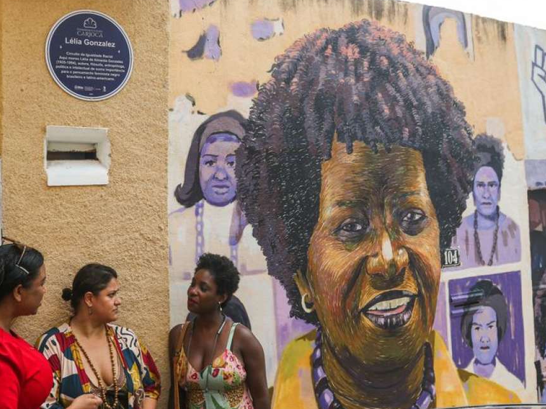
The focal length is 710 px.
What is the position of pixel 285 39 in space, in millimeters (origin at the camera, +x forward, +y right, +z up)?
(4613, 78, 1074)

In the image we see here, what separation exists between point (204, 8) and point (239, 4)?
0.27m

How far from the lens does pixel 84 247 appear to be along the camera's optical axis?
10.9ft

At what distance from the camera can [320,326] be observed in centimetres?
469

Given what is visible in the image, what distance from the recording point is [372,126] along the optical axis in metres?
5.00

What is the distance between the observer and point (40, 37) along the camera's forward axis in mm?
3230

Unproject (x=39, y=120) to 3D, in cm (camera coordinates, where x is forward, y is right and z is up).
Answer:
(322, -107, 39)

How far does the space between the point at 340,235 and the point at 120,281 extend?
1809 mm

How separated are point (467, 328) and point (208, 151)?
2638 mm

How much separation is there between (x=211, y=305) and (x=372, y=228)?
1.70 metres

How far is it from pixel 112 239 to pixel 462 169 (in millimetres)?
3128

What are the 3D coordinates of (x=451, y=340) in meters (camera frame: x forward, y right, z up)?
(5.43, 1.36, -1.03)

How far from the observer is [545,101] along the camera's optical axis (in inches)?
245

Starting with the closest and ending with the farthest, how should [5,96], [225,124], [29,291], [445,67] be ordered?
[29,291] → [5,96] → [225,124] → [445,67]

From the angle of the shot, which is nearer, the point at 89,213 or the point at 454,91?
the point at 89,213

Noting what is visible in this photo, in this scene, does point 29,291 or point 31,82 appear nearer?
point 29,291

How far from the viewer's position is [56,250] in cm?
325

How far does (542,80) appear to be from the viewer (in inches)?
245

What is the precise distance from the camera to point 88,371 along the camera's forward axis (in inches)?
121

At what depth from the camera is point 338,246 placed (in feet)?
15.6

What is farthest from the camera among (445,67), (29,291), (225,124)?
(445,67)

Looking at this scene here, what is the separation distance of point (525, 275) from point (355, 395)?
207 centimetres
